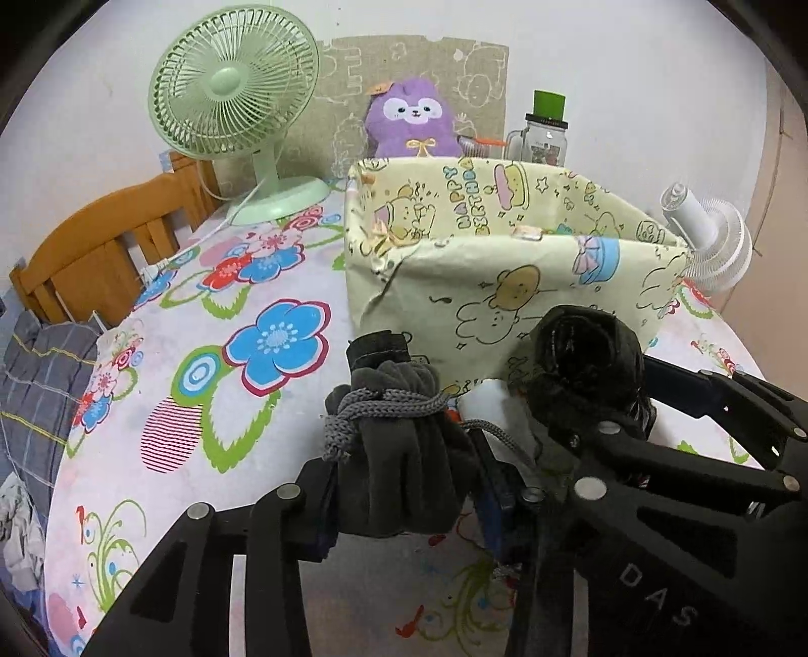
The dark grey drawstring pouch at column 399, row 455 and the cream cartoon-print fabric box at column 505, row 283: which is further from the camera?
cream cartoon-print fabric box
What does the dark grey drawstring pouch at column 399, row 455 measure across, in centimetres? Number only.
4.0
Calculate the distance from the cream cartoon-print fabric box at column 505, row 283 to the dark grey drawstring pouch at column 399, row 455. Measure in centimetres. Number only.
7.3
